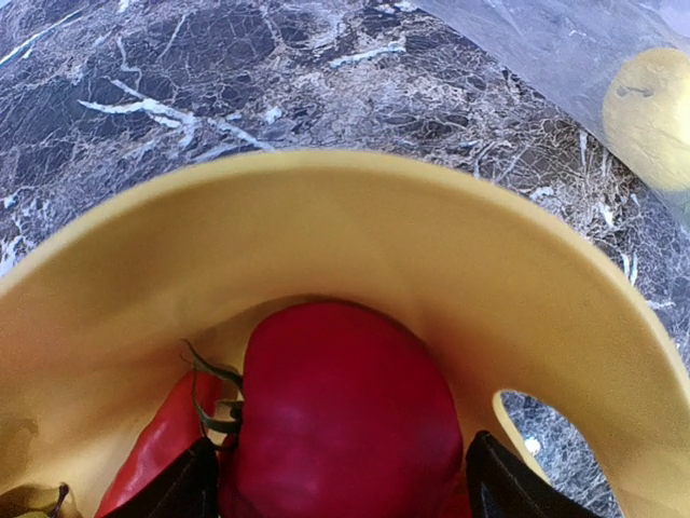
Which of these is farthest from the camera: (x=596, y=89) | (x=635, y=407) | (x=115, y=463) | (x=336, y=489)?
(x=596, y=89)

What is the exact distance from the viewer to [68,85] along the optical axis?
0.159 metres

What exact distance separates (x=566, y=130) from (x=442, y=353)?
165 millimetres

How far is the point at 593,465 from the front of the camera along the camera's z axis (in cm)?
14.3

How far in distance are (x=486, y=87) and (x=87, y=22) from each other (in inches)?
9.80

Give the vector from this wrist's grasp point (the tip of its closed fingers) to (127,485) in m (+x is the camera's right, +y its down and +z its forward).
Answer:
(-0.081, 0.030, 0.014)

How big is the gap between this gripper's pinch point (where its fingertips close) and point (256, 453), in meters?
0.027

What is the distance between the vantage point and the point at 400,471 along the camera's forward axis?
75 millimetres

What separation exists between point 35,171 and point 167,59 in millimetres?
95

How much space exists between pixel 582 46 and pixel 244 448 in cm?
29.1

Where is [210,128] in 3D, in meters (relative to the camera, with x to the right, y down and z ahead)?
(-0.058, -0.061, 0.158)

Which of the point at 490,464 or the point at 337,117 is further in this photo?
the point at 337,117

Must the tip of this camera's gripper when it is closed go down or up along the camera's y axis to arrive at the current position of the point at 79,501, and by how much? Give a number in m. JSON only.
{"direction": "down", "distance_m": 0.064}

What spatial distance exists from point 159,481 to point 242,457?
22mm

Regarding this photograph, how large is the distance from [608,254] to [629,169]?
61mm

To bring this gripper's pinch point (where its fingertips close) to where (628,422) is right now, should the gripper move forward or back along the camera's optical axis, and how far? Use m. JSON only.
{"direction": "back", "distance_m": 0.049}

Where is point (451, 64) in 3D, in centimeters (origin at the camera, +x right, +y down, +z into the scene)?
(6.2, -10.4, 17.2)

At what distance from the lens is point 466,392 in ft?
0.299

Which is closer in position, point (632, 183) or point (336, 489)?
point (336, 489)

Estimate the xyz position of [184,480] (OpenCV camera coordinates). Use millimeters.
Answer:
(-34, 50, 69)

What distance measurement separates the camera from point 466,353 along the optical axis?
0.074 metres

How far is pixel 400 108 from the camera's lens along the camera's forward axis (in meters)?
0.165

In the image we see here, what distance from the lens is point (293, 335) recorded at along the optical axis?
92 millimetres

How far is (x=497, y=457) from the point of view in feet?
0.246

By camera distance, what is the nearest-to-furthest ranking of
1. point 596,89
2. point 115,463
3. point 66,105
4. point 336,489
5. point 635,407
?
point 635,407, point 336,489, point 115,463, point 66,105, point 596,89

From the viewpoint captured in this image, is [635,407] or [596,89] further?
[596,89]

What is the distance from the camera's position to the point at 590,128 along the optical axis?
0.173 m
